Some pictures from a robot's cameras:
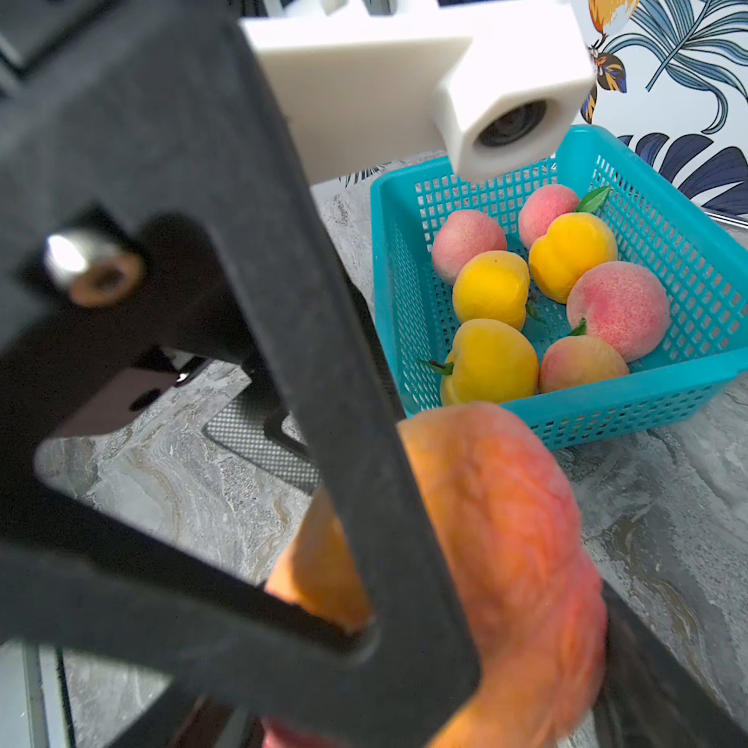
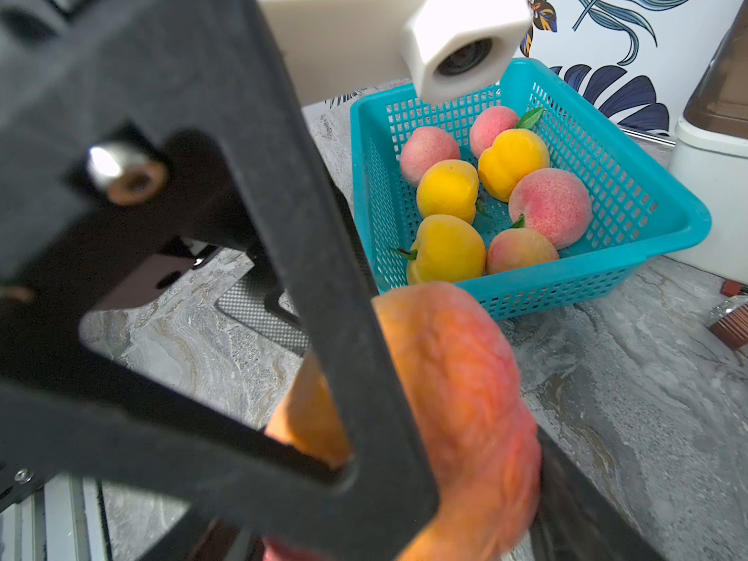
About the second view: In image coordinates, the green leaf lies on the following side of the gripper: right.
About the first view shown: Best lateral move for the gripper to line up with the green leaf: right.
